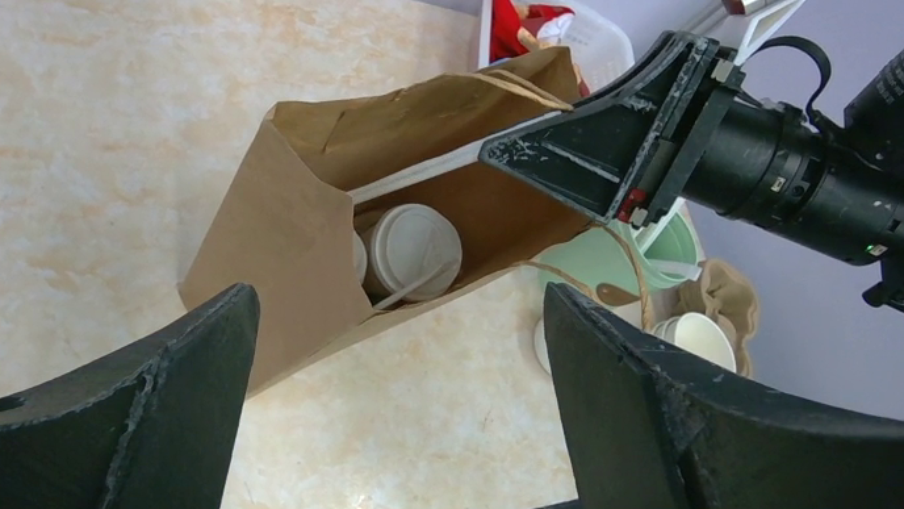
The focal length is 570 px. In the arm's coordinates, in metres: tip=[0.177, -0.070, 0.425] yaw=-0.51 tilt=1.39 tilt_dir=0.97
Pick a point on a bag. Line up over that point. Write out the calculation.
Bag: pixel (330, 145)
Where the gripper would land: (192, 461)
Error right in the image ≈ 0.019 m
Error up in the image ≈ 0.148 m
Image right, in the arm's axes = (cos(yaw), sin(yaw)) = (cos(-0.51), sin(-0.51)) = (0.873, -0.488)
Image up, in the arm's axes = (-sin(yaw), cos(yaw)) = (0.488, 0.873)
Move = error right × image right + error up × image up = 0.019 × (0.873, -0.488) + 0.148 × (0.488, 0.873) = (0.089, 0.120) m
New position = tip + move = (0.177, -0.070) + (0.089, 0.120) = (0.266, 0.050) m
Length of the move = √(0.089² + 0.120²) = 0.149 m
Lined up already (within 0.02 m)? 0.149 ≥ 0.02, so no
